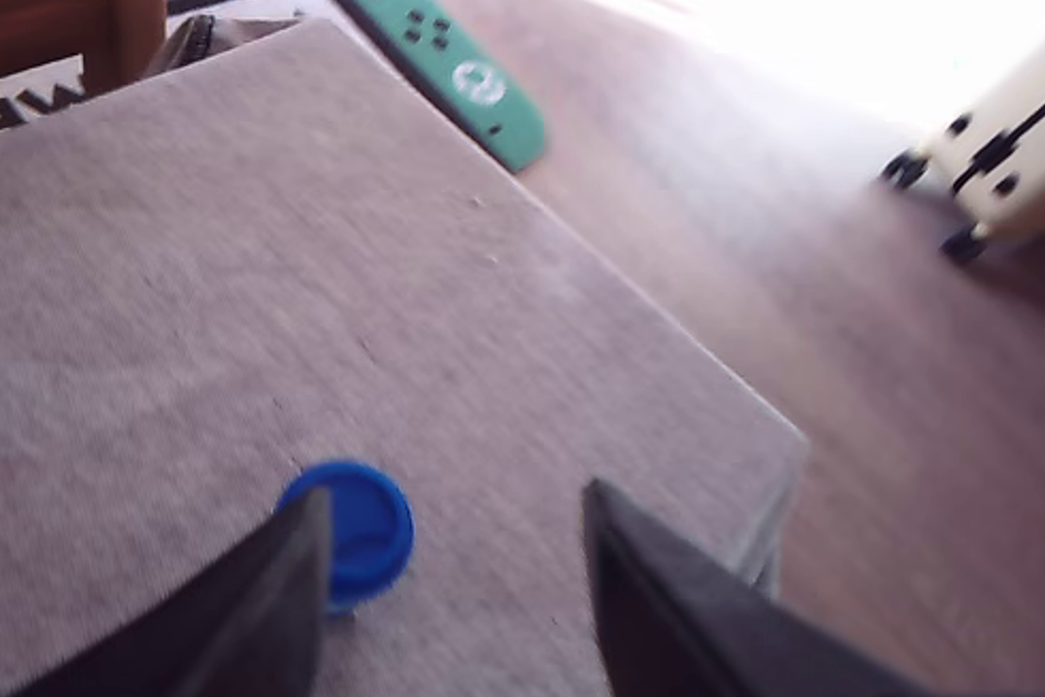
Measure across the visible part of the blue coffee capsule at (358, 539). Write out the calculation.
Actual size: about 3.8 cm
Opposite edges: (321, 463), (384, 591)
Size in the image = sqrt((384 - 321)^2 + (591 - 463)^2) = 143 px
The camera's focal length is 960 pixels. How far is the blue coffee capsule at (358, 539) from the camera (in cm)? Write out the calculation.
Distance from the camera = focal length * actual size / size in the image = 960 * 3.8 / 143 = 25.5 cm
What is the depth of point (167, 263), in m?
0.334
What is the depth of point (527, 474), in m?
0.333
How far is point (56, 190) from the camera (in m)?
0.336
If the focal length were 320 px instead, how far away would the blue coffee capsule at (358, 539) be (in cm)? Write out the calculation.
Distance from the camera = focal length * actual size / size in the image = 320 * 3.8 / 143 = 8.5 cm
